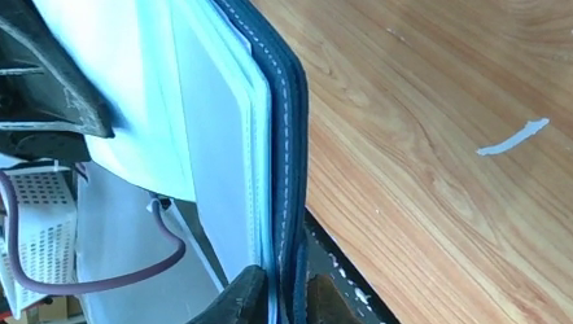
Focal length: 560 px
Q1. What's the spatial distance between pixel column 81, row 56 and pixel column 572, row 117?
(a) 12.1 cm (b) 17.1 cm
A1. (b) 17.1 cm

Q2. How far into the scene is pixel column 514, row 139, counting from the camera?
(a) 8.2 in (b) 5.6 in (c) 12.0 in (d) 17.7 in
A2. (a) 8.2 in

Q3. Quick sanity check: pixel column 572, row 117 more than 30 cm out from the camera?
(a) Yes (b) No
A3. (b) No

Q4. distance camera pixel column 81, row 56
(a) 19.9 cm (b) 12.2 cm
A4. (a) 19.9 cm

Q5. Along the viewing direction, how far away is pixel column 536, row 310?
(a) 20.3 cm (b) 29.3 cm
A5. (a) 20.3 cm

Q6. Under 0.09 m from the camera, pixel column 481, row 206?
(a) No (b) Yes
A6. (a) No

